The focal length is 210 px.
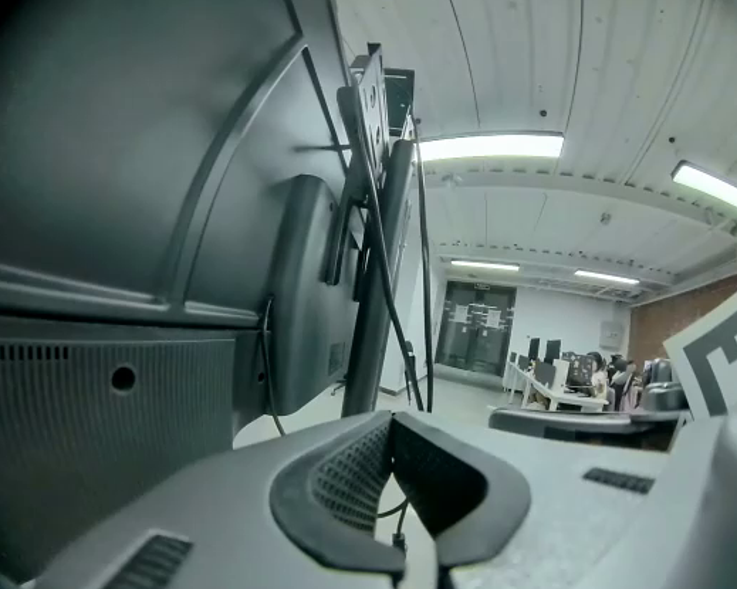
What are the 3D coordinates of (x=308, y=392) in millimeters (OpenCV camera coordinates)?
(-89, 141, 291)

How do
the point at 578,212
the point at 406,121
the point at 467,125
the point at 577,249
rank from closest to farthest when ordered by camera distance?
the point at 406,121 → the point at 467,125 → the point at 578,212 → the point at 577,249

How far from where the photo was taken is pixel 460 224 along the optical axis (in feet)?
10.56

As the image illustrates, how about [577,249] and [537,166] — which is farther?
[577,249]

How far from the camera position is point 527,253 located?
11.098ft

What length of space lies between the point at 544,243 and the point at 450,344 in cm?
344.0

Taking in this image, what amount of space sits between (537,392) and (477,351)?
2.47 meters

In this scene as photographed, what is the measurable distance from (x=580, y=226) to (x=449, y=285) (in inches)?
147.76

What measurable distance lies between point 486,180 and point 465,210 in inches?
34.72

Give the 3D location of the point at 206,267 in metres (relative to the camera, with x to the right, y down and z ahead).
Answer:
(-0.127, -0.023, 0.150)

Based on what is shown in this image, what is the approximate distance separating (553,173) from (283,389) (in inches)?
107.08

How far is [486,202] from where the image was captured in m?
2.46

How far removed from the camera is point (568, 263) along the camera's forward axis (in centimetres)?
298.2

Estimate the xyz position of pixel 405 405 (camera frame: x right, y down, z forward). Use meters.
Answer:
(0.535, 1.670, 2.942)

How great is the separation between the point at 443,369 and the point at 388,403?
9.898 ft

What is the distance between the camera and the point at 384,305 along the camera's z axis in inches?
13.96

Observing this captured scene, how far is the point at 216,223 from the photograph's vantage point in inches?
6.06

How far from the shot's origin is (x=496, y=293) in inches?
197.62

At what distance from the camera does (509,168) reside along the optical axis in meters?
1.78

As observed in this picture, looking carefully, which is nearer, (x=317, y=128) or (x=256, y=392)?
(x=256, y=392)

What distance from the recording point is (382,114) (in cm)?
29.1

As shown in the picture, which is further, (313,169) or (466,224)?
(466,224)

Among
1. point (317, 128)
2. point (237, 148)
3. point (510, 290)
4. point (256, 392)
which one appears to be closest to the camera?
point (237, 148)
